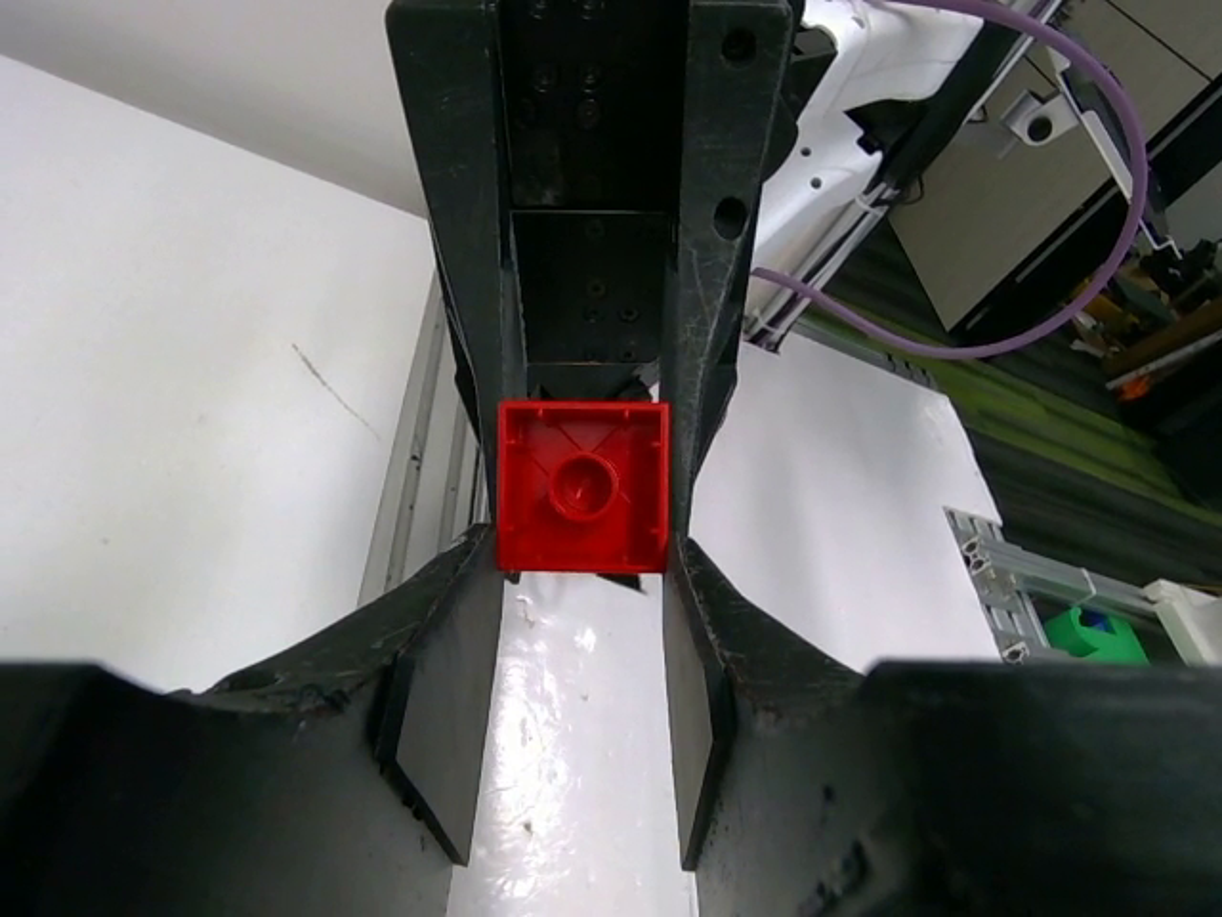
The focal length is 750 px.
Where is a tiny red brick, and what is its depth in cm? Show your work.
Location: (583, 478)
Opposite edges: (499, 487), (667, 487)
Size in the image = 667 - 499 = 168 px
Physical size: about 3.1 cm
Depth = focal length * physical size / size in the image = 750 * 3.1 / 168 = 13.8 cm
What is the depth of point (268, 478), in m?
0.468
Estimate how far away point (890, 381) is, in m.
0.936
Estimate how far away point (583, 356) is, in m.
0.221
